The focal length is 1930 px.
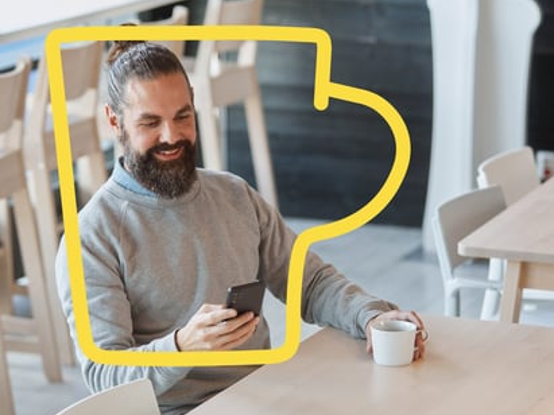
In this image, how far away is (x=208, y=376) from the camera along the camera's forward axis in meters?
3.44

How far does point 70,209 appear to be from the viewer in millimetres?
2446

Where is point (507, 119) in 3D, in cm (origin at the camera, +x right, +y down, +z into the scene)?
(86, -33, 718)

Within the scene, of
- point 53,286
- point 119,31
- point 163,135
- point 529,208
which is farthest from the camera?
point 53,286

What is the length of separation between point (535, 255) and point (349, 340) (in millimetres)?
789

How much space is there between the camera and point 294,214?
8416mm

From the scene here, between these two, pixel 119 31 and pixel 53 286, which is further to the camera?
pixel 53 286

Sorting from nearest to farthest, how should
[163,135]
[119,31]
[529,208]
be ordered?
1. [119,31]
2. [163,135]
3. [529,208]

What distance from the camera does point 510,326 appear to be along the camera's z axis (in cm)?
353

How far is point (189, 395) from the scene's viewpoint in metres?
3.41

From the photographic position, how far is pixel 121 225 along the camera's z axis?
333cm

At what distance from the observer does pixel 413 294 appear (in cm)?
690

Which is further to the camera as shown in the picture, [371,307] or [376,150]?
[376,150]

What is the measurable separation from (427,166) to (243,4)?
131 cm

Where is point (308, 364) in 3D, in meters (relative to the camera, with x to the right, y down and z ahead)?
(0.05, 0.27, 3.31)

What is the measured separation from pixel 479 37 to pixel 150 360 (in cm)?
474

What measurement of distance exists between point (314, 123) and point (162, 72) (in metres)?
5.31

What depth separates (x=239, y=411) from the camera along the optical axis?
119 inches

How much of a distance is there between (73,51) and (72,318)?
8.69 feet

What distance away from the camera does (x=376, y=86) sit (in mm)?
7982

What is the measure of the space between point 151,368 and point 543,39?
4598 millimetres

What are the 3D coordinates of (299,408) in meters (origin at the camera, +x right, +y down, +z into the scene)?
(0.04, 0.32, 3.03)

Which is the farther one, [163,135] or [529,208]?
[529,208]
